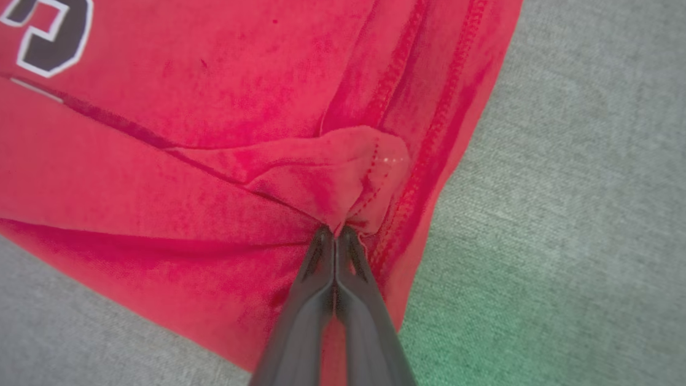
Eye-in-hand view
depth of the spot at column 470, row 369: 9.6 centimetres
the spot at column 70, row 29 depth from viewpoint: 11.7 centimetres
distance the spot at column 619, row 382 to the spot at column 667, row 131: 8.5 centimetres
straight-line distance the spot at column 229, row 336 to the spot at column 210, row 218: 4.2 centimetres
the spot at column 658, row 5 camera depth: 11.1 centimetres
